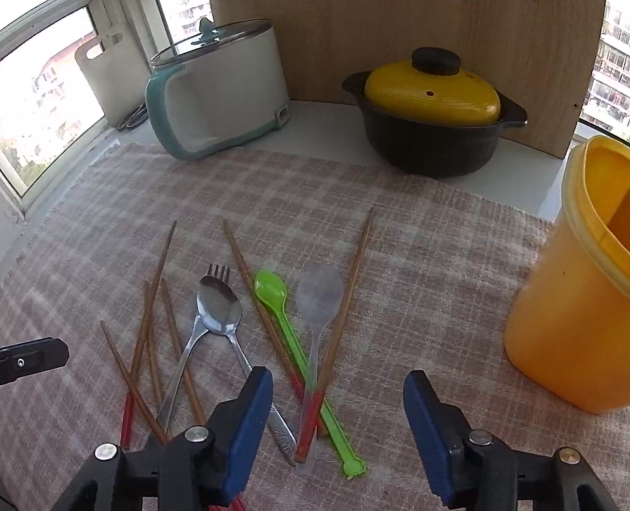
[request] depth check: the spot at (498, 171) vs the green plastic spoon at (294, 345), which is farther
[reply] The spot at (498, 171), it's more distant.
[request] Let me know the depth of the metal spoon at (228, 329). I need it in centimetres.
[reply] Close to 23.6 cm.
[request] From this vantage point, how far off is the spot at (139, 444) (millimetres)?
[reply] Depth: 189 mm.
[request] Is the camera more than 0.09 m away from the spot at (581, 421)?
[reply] Yes
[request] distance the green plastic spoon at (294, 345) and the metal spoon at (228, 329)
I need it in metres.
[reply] roughly 0.054 m
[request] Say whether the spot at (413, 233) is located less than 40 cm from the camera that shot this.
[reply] Yes
